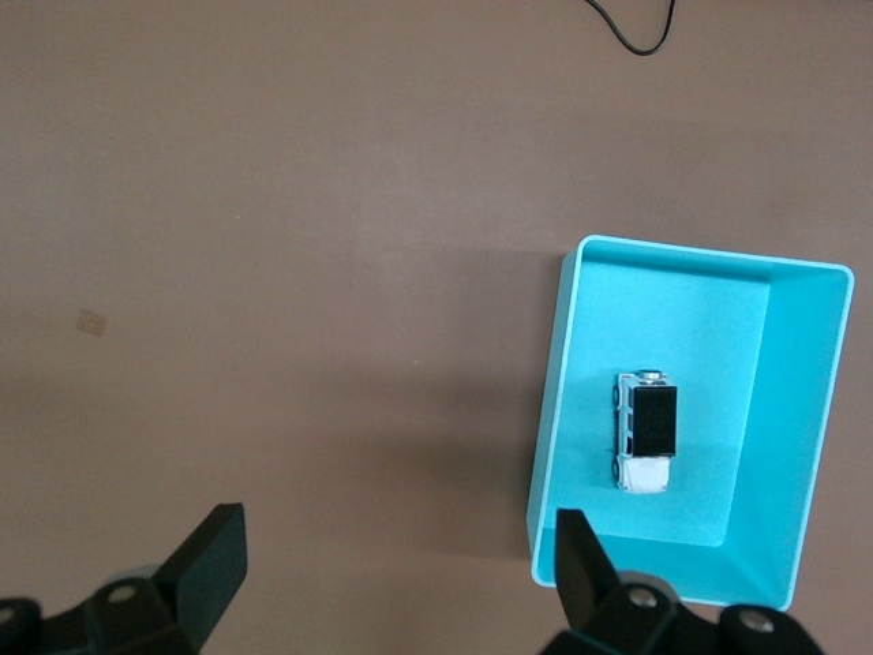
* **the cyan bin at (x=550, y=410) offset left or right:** right: 120 mm
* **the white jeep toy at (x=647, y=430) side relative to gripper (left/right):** right
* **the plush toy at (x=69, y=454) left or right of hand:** can't see any plush toy
